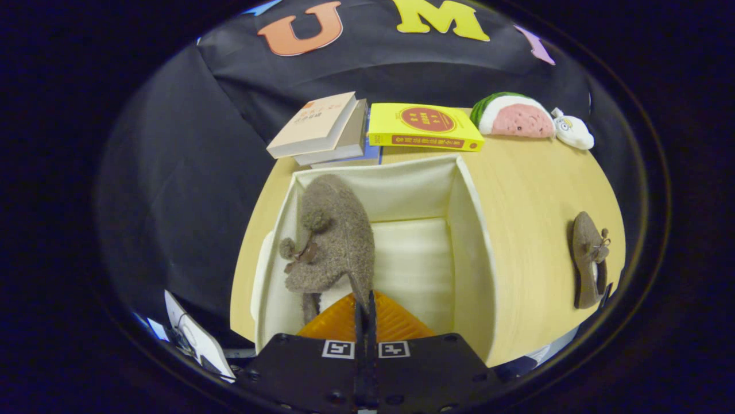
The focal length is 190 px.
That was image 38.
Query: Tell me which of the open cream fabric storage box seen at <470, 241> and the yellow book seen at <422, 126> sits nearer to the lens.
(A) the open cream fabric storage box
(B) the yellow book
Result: (A)
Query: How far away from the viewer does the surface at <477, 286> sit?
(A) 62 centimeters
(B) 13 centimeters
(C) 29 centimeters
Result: (B)
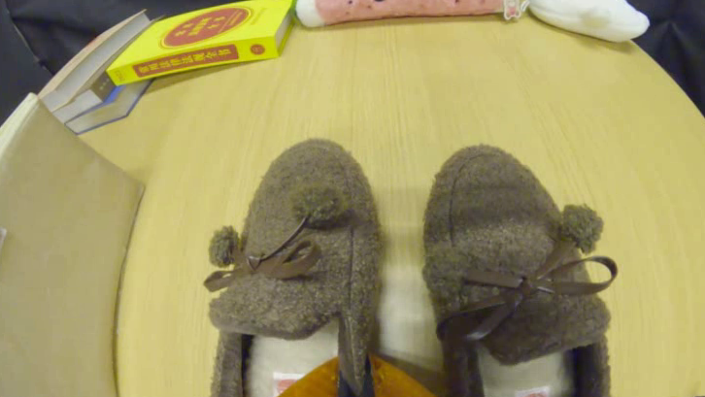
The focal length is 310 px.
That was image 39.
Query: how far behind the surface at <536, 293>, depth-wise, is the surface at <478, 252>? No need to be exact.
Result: 2 centimeters
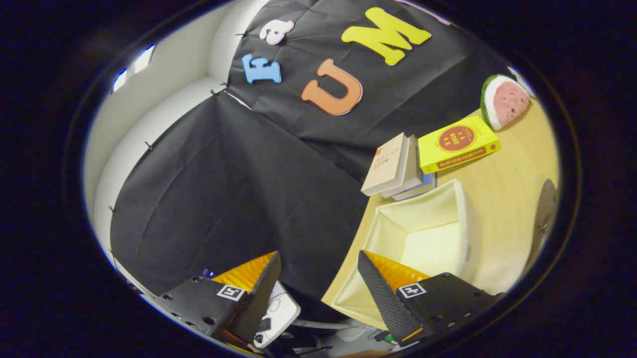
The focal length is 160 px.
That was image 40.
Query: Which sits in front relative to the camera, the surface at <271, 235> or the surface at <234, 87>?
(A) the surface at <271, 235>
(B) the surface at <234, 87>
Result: (A)
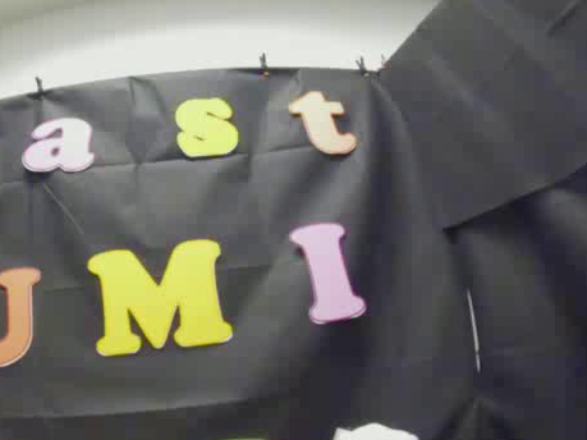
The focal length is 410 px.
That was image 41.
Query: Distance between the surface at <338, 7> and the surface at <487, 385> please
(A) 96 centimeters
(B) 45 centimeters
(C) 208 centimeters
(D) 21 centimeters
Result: (C)
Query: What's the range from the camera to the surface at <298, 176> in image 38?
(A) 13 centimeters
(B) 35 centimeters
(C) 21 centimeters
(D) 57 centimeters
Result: (C)
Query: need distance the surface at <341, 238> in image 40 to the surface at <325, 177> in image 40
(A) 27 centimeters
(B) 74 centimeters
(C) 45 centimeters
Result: (C)
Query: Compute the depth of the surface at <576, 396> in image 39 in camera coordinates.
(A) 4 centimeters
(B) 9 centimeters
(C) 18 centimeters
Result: (B)
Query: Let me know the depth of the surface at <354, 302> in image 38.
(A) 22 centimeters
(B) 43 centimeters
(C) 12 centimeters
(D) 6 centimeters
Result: (C)
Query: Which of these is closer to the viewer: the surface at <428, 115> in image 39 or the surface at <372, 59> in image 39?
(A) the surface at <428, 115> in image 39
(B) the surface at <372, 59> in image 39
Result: (A)
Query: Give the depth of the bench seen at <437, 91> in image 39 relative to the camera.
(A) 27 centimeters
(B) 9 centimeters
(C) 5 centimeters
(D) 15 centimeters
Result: (A)
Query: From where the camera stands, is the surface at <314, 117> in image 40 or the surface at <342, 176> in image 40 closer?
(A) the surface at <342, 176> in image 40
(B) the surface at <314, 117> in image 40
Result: (B)
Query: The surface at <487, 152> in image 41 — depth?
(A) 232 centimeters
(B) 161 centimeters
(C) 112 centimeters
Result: (C)
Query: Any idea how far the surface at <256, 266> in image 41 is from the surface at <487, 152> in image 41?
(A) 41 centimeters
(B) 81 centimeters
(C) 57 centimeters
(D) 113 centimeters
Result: (B)
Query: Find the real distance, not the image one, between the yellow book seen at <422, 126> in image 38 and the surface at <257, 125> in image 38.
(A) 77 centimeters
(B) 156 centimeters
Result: (A)
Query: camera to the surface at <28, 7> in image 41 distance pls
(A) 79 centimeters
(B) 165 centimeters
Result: (B)
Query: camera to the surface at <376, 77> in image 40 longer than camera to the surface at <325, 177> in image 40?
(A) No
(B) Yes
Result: (A)
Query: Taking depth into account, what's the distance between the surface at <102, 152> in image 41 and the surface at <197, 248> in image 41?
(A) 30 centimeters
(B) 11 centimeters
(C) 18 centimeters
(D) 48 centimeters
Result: (D)
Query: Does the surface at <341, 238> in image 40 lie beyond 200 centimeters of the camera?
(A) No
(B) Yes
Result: (A)
